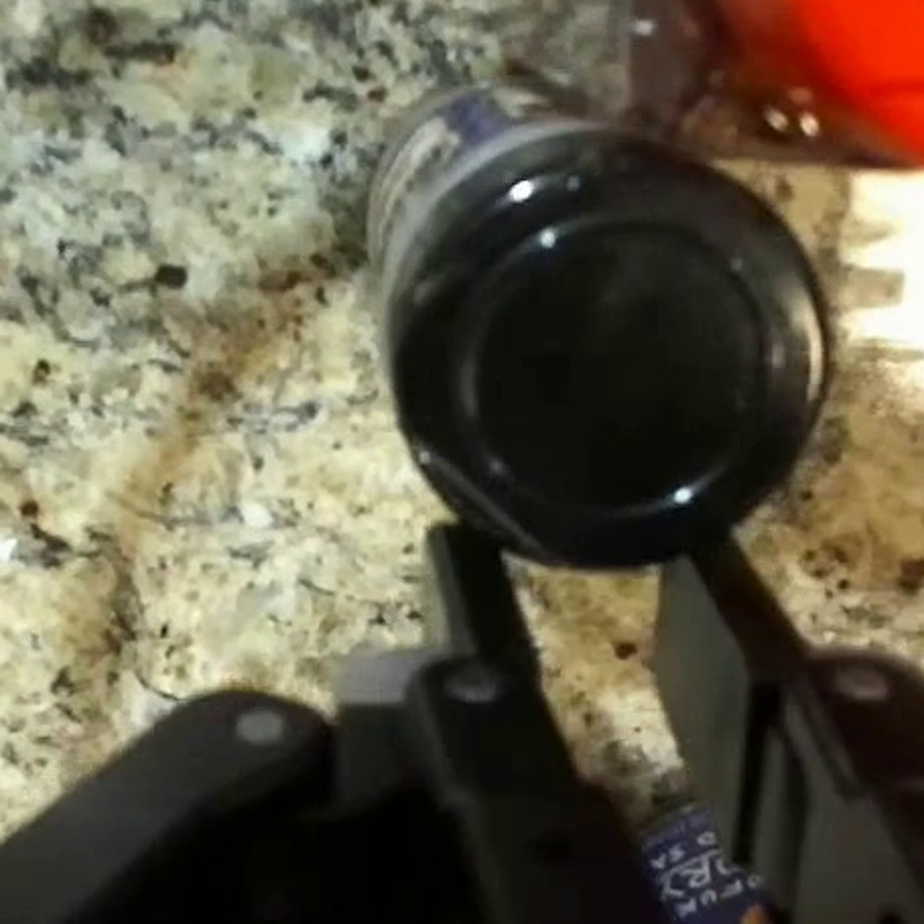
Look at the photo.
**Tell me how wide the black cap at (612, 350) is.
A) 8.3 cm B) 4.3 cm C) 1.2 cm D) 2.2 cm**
B

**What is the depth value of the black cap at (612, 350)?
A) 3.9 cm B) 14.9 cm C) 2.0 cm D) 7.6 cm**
B

